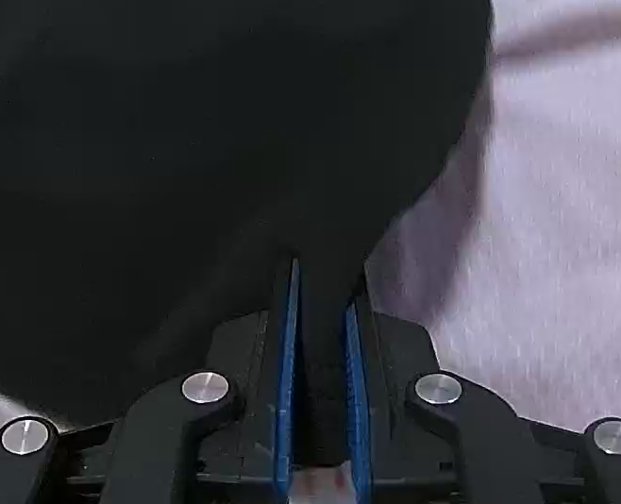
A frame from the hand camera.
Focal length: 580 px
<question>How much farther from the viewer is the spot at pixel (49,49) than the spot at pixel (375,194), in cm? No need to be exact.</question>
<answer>5 cm</answer>
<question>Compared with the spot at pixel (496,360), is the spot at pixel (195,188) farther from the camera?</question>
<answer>yes</answer>
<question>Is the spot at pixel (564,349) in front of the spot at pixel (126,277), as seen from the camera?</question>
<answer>yes</answer>
